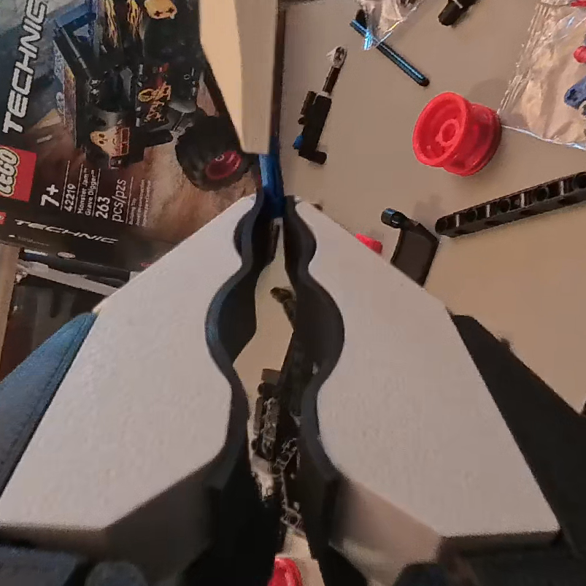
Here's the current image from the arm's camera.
which of pixel column 118, row 34 and pixel column 387, row 363 does the camera see from farther away
(A) pixel column 387, row 363
(B) pixel column 118, row 34
B
Would pixel column 338, row 327 be farther from the viewpoint than pixel column 342, row 155?
(A) No
(B) Yes
A
Taking 7in as the threshold, is pixel column 133, row 12 beyond it from the camera?
(A) Yes
(B) No
A
distance camera pixel column 455, row 351
(A) 3in
(B) 5in
A
Find the real distance, not the image one, between pixel column 338, row 327 and pixel column 342, row 155.
(A) 3in
(B) 2in
(C) 6in
(D) 10in
D
If I'm looking through this camera, how far away is pixel column 29, row 202?
(A) 6in
(B) 3in
(C) 13in
C
